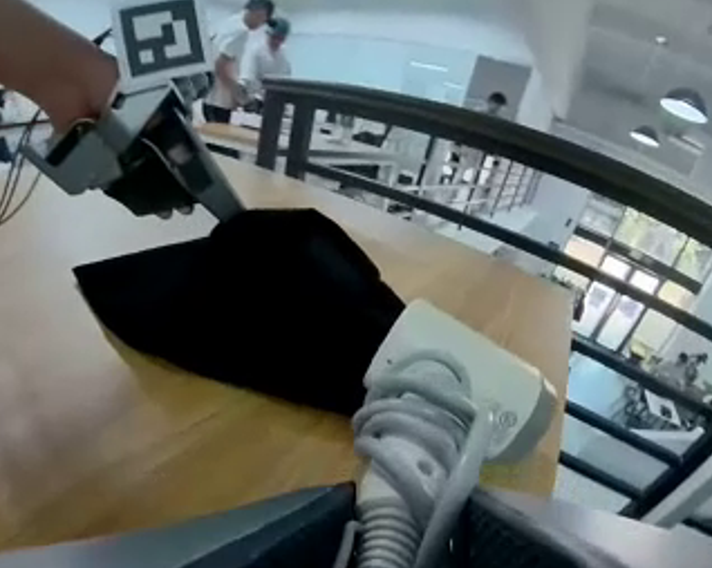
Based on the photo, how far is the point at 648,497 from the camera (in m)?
0.64

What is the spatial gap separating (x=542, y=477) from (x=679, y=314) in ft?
2.13

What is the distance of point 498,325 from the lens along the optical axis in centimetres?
38.7

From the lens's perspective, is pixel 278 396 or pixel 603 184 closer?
pixel 278 396

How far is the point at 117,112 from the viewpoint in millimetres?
190

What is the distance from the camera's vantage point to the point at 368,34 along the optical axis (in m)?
4.81

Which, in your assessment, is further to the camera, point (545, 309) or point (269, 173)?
point (269, 173)

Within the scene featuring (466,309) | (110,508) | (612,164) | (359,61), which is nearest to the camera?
(110,508)

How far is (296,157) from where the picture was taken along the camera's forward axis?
102.5cm

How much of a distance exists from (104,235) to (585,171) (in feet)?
2.61

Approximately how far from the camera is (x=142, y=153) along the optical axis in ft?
0.77

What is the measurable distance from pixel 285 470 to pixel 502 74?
551.3 centimetres

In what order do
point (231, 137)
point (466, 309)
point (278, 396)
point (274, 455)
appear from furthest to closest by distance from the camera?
point (231, 137)
point (466, 309)
point (278, 396)
point (274, 455)

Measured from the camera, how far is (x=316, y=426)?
8.20 inches

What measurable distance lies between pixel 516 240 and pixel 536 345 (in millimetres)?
420

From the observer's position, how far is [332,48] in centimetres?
511.7

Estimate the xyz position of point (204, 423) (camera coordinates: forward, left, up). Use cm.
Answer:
(19.3, 9.5, -8.4)

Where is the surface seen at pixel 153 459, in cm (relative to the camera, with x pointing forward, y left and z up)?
(16.3, 11.6, -9.4)

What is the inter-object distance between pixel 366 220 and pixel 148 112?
1.613 ft

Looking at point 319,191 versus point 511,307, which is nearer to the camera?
point 511,307

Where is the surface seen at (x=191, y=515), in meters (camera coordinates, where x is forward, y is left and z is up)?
(0.141, 0.086, -0.112)

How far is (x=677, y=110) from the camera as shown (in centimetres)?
241.5
